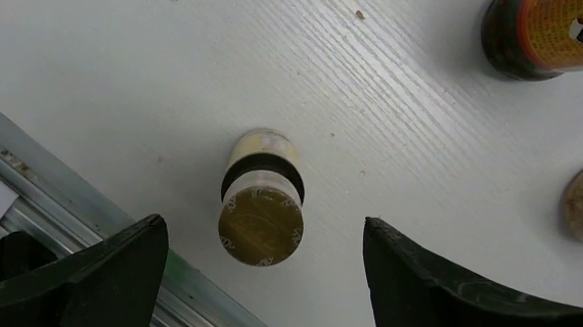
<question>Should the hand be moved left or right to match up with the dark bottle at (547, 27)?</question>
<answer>Should be right.</answer>
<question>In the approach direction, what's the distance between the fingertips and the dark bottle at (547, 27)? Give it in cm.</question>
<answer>The dark bottle at (547, 27) is 10.5 cm ahead.</answer>
